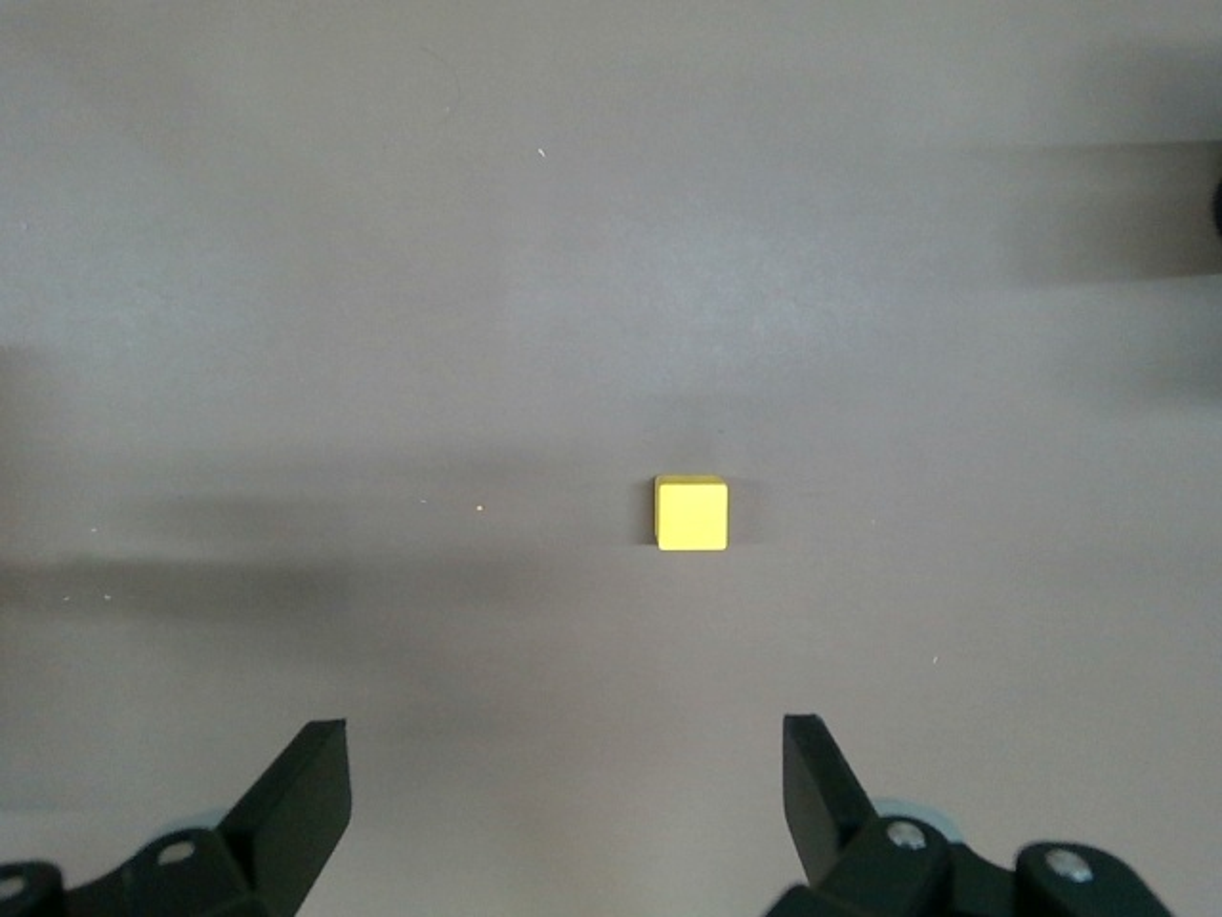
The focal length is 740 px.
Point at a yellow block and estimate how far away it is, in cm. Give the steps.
Pixel: (692, 514)
Edges: (653, 512), (728, 512)
Size in pixels = 728 - 653 = 75 px
True size ≈ 5.4 cm
Depth = focal length · true size / size in pixels = 740 · 5.4 / 75 = 53.3 cm
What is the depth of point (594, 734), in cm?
61.6
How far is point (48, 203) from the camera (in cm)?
55.8
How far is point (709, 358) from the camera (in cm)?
57.6
